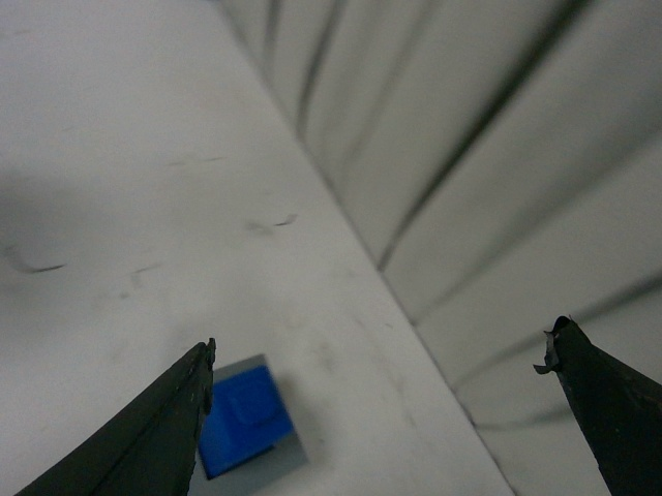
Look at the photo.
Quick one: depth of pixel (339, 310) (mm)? 480 mm.
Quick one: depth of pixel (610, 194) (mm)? 249 mm.
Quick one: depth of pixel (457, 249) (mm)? 387 mm.
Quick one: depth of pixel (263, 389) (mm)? 244 mm.
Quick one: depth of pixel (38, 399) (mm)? 320 mm.
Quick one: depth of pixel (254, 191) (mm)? 526 mm.
